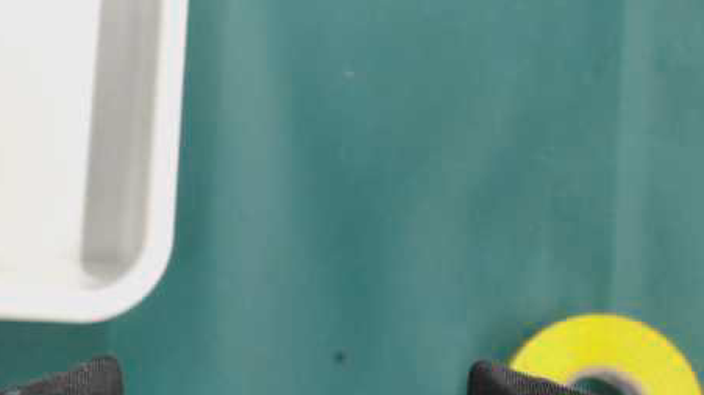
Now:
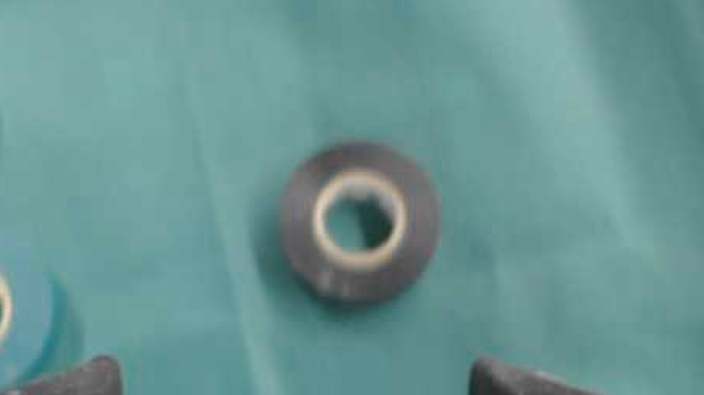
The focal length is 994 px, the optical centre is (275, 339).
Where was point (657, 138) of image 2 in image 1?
out of view
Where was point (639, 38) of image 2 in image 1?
out of view
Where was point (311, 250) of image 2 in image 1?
out of view
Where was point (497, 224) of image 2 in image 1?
out of view
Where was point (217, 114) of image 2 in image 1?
out of view
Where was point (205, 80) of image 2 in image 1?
out of view
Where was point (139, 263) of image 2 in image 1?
out of view
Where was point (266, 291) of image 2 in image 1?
out of view
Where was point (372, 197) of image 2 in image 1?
out of view
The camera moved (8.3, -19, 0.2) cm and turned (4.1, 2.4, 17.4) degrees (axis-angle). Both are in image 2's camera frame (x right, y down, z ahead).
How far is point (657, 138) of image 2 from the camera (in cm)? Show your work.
In image 1: out of view, so can't triangulate
Depth by eye ≈ 43.2 cm
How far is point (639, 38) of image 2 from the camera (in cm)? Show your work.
In image 1: out of view, so can't triangulate
Depth by eye ≈ 44.0 cm
